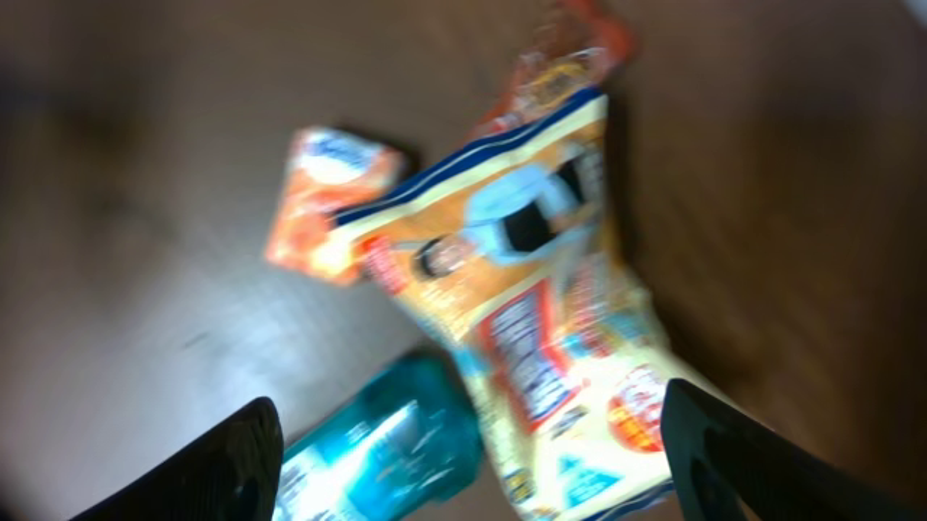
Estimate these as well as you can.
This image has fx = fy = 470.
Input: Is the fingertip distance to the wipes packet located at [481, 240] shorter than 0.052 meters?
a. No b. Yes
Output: a.
